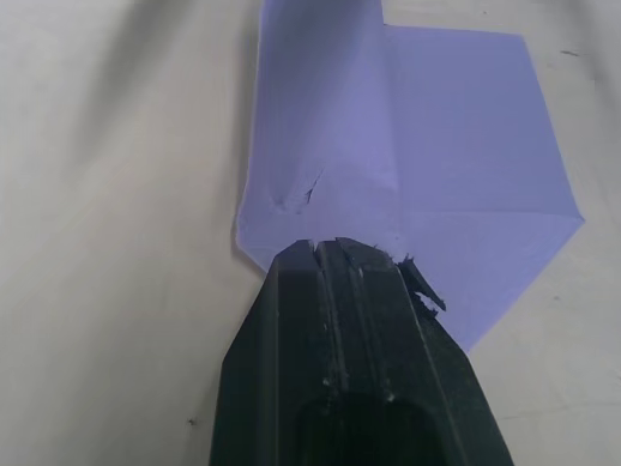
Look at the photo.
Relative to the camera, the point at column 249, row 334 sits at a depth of 6.9cm.
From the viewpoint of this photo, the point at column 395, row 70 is 12.7cm away.
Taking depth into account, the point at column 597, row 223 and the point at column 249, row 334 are 9.9cm apart.
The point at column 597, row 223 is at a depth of 12.2cm.
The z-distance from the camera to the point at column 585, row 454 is 10.0cm.
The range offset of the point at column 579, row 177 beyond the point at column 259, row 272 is 2.2cm.
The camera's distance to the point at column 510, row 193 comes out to 11.9cm.
